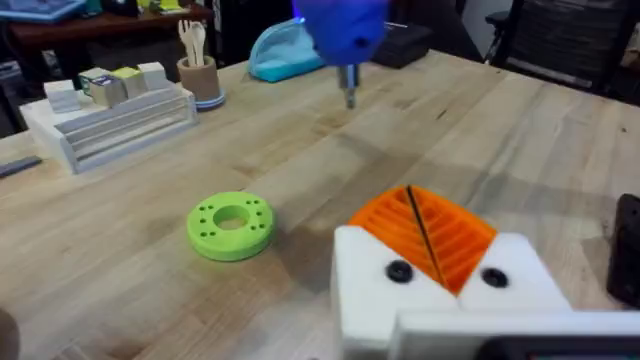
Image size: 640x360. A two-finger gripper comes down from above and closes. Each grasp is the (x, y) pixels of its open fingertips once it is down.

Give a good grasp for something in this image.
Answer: [[185, 249], [277, 243]]

